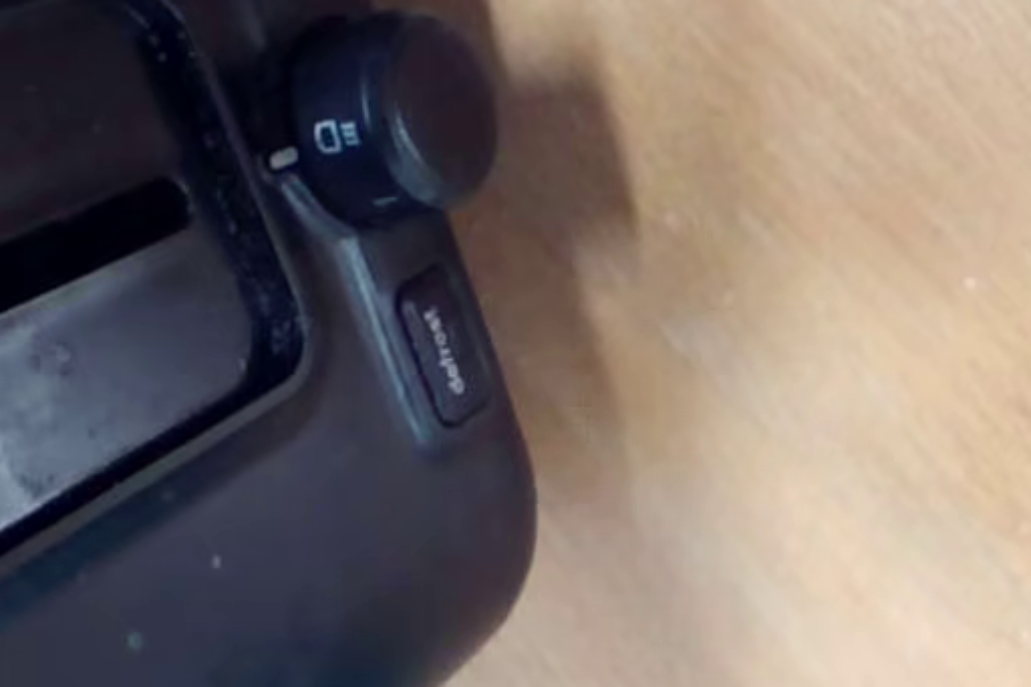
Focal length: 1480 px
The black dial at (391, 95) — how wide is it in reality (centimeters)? 3.8 centimeters
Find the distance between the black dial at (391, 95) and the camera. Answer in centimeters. 25.7 centimeters
